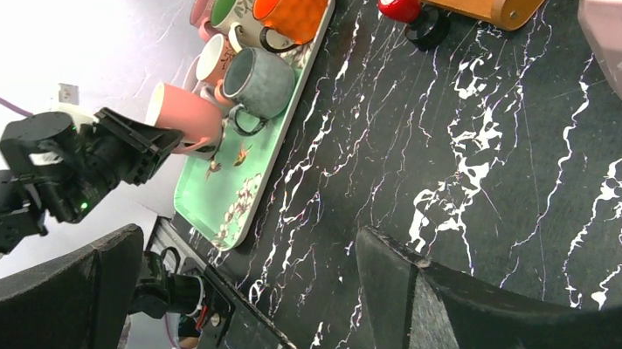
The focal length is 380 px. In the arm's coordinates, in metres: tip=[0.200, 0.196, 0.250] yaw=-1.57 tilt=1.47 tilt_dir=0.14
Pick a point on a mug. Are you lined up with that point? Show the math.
Mug: at (260, 75)
Where the gripper would land if lowered vertically: (512, 308)
Gap right in the image ~ -0.186 m
Gap up in the image ~ 0.337 m
Image right, in the arm's axes = (cos(yaw), sin(yaw)) = (cos(-1.57), sin(-1.57)) = (0.001, -1.000)
Image up, in the arm's axes = (-sin(yaw), cos(yaw)) = (1.000, 0.001)
Move = gap right * image right + gap up * image up = -0.186 * (0.001, -1.000) + 0.337 * (1.000, 0.001) = (0.337, 0.186) m
New position = tip + move = (0.200, 0.196) + (0.337, 0.186) = (0.537, 0.382) m
Distance to move = sqrt(0.337**2 + 0.186**2) = 0.385 m
Lined up (within 0.02 m)? 0.385 >= 0.02, so no
